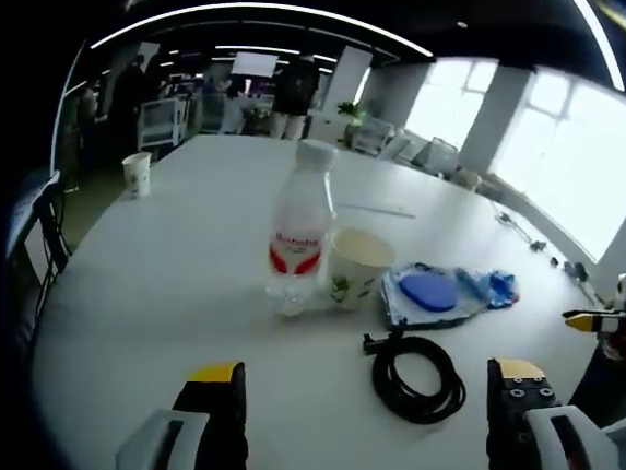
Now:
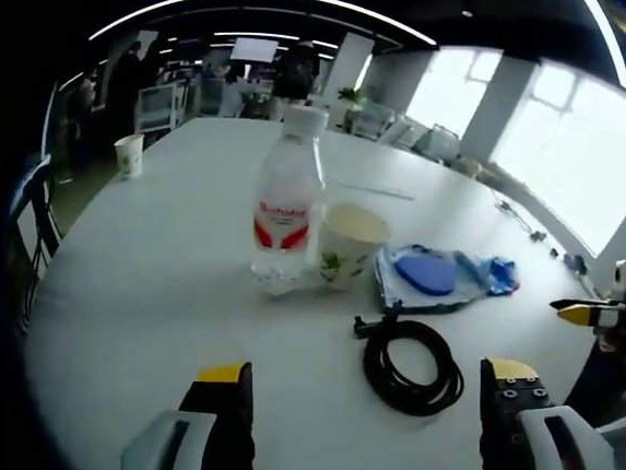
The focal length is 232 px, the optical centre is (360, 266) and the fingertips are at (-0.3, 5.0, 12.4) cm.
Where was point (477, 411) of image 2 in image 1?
[483, 412]
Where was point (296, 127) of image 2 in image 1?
[309, 163]
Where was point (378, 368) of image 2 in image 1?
[386, 381]
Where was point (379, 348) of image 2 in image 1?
[386, 363]
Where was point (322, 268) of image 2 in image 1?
[332, 290]
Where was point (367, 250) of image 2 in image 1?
[374, 274]
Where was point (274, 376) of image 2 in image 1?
[288, 391]
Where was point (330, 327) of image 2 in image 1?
[340, 345]
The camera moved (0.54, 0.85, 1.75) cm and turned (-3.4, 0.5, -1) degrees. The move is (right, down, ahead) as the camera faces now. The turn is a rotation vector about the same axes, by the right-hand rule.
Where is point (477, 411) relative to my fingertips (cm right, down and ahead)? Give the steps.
In image 1: (483, 412)
Lens distortion: too large to triangulate
Depth by eye ≈ 19.6 cm
Right of the camera ≈ 13.0 cm
Down from the camera ≈ 16.1 cm
Offset = (right, down, depth) - fingertips = (13.0, 16.1, 19.6) - (-0.3, 5.0, 12.4) = (13.3, 11.1, 7.2) cm
Is that point where the fingertips would close? no
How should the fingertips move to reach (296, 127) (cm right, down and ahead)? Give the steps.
In image 1: (309, 163)
Lens distortion: too large to triangulate
Depth by eye ≈ 13.2 cm
Right of the camera ≈ -4.3 cm
Down from the camera ≈ -9.4 cm
Offset = (right, down, depth) - fingertips = (-4.3, -9.4, 13.2) - (-0.3, 5.0, 12.4) = (-4.0, -14.4, 0.8) cm
Is that point where the fingertips would close? no
